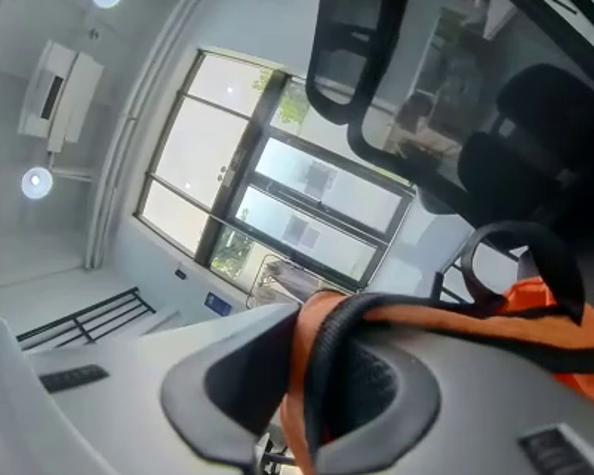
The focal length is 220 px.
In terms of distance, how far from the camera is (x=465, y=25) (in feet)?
0.69

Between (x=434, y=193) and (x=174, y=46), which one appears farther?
(x=174, y=46)

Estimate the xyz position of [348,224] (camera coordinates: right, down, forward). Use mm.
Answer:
(762, -186, 3219)

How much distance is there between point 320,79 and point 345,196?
279.3 cm

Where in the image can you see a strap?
[307,389]

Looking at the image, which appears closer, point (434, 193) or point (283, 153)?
point (434, 193)

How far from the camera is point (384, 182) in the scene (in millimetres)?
2989

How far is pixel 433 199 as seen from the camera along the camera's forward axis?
0.70m

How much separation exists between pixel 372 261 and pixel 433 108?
305.5 cm

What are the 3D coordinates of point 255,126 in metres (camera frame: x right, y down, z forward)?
(-0.678, -1.737, 3.207)

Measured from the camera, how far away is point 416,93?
36.4 centimetres

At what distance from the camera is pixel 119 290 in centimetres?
376.7

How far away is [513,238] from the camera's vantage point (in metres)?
0.41

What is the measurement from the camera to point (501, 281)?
36.71 inches

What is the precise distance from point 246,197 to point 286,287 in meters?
1.55

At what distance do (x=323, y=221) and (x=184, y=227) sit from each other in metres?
2.53

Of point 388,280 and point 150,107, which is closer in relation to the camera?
point 388,280

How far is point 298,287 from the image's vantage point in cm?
296.3
